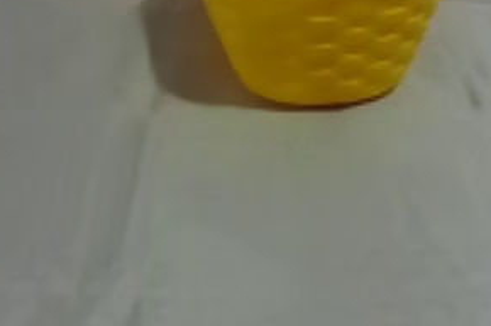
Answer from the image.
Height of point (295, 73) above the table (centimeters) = 4
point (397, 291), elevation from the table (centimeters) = 0
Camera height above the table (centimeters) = 28
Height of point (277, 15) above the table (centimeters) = 9
